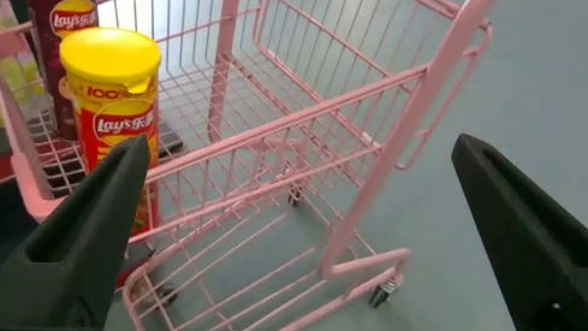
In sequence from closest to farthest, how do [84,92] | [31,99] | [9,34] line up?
[84,92], [9,34], [31,99]

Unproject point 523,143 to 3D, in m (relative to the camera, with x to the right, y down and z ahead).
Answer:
(0.796, -0.074, 1.429)

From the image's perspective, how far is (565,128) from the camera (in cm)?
151.1

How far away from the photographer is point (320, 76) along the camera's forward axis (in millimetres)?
1566

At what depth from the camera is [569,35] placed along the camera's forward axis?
1968 mm

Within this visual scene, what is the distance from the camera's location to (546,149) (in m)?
1.423

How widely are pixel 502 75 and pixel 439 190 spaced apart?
0.767 m

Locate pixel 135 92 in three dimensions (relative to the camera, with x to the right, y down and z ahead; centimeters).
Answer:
(-10.8, -4.9, 25.8)

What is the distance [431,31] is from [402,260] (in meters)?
1.362

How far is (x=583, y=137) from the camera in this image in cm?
148.7

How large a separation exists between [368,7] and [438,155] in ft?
3.235

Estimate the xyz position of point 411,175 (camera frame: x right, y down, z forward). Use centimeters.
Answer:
(36.5, 3.3, 126.7)

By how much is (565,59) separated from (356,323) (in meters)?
1.602

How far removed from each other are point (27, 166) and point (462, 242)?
1081 mm

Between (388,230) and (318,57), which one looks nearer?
(388,230)

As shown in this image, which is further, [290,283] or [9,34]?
[290,283]

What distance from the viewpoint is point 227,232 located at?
1019mm

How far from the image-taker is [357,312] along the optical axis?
96.7 cm

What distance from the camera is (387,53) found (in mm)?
1727

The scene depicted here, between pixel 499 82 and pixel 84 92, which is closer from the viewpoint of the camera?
pixel 84 92

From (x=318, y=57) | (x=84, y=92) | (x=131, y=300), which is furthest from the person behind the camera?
(x=318, y=57)

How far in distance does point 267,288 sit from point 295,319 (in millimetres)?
97

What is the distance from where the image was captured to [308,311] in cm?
93.4
